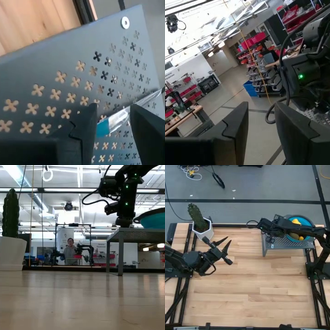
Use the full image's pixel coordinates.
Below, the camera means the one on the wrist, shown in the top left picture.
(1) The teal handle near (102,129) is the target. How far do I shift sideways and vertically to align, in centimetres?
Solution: 1 cm left; 2 cm down
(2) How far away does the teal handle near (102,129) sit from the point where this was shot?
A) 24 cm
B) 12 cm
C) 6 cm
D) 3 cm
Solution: B)
